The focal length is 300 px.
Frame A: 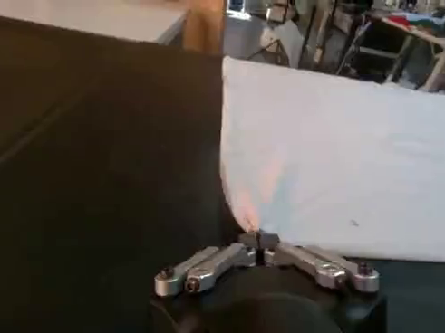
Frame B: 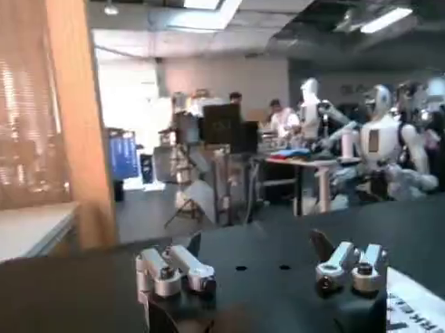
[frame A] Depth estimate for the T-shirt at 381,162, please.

approx. 35.6 cm

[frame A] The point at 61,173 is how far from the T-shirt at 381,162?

approx. 35.2 cm

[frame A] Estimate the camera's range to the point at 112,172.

approx. 29.3 cm

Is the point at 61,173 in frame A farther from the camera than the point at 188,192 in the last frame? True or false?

false

